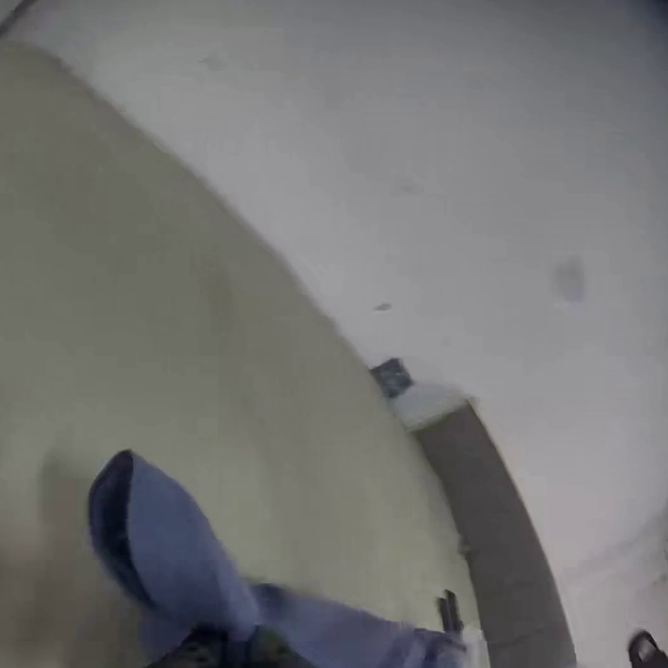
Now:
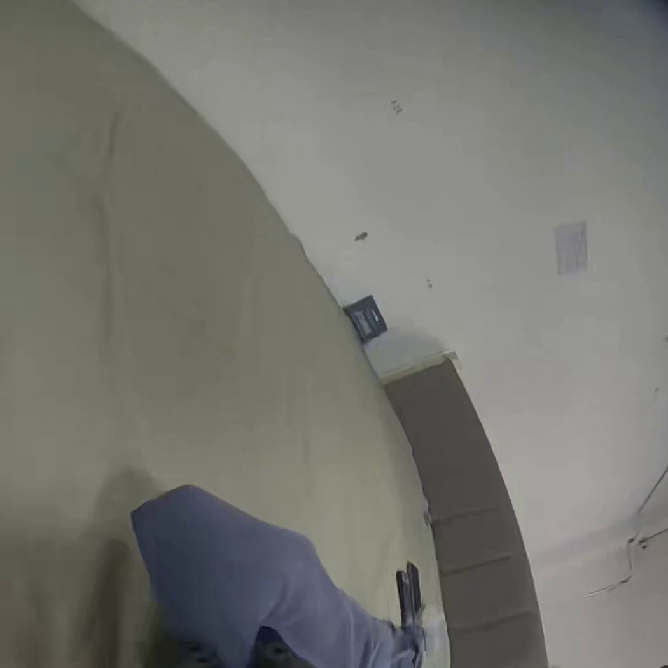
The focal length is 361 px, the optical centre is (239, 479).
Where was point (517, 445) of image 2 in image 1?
[542, 467]
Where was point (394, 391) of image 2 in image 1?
[423, 438]
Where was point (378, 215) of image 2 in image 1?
[394, 284]
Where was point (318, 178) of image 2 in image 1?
[340, 259]
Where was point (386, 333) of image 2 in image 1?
[412, 388]
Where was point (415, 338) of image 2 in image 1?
[438, 389]
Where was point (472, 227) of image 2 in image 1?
[476, 281]
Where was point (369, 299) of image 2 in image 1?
[394, 360]
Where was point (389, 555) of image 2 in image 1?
[425, 583]
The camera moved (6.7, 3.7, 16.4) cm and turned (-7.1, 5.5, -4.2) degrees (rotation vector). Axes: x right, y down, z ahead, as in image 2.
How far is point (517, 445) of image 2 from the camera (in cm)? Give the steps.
Same point in image 1: (542, 467)
Lens distortion: too large to triangulate
Depth by eye ≈ 174.7 cm
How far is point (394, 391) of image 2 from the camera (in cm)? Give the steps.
Same point in image 1: (423, 438)
Lens distortion: too large to triangulate
Depth by eye ≈ 128.0 cm
